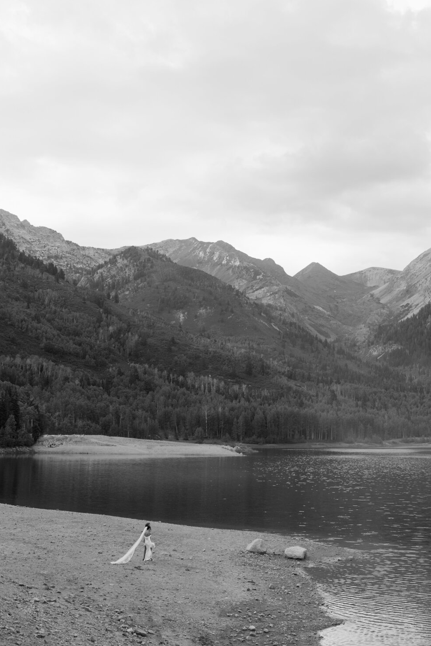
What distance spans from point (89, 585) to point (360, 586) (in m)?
16.2

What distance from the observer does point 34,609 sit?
23308 mm

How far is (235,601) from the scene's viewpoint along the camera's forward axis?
1227 inches

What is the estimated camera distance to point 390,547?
47.8m

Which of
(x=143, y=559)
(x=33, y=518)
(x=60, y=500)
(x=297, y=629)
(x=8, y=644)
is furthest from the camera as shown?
(x=60, y=500)

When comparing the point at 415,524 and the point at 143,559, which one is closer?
the point at 143,559

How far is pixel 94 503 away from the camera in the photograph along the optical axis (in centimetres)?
7321

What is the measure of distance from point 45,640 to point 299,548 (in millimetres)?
26866

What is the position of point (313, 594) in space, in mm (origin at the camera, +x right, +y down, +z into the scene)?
(5523, 15316, 33543)

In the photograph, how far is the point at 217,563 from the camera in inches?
1529

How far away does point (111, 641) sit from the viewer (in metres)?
21.8

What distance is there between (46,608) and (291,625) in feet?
37.2

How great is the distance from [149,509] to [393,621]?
4437cm

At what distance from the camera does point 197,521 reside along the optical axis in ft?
200

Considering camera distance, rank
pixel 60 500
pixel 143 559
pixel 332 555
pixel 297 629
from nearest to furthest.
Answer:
pixel 297 629 < pixel 143 559 < pixel 332 555 < pixel 60 500

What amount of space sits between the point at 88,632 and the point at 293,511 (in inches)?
2010

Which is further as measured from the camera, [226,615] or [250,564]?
[250,564]

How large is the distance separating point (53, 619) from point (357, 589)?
19.6 meters

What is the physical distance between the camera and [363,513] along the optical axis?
68278 mm

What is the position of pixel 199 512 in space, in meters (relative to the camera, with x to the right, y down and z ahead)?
(-1.83, 21.43, 67.50)

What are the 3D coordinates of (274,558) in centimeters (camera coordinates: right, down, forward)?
(418, 1683, 4258)

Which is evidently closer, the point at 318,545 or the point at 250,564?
the point at 250,564

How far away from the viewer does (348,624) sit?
28.6m
